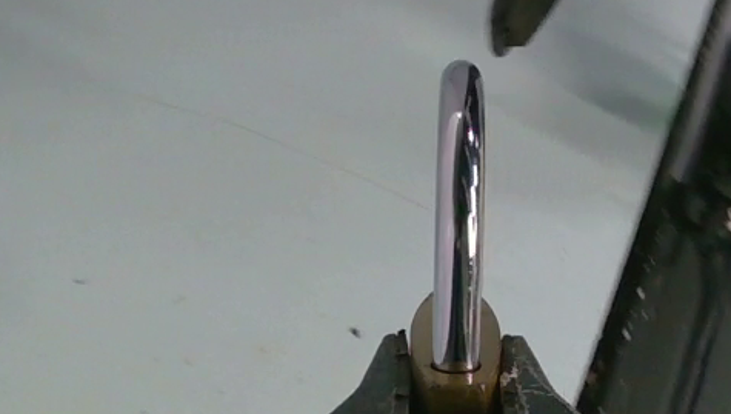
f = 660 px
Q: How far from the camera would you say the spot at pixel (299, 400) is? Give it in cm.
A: 38.1
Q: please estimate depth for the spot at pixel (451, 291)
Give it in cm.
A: 10.3
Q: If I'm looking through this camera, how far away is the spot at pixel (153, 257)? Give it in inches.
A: 16.1
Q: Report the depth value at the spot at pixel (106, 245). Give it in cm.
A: 41.0
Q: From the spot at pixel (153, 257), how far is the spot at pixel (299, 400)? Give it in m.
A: 0.120
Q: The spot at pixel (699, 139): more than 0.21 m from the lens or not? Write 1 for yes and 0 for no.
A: 1
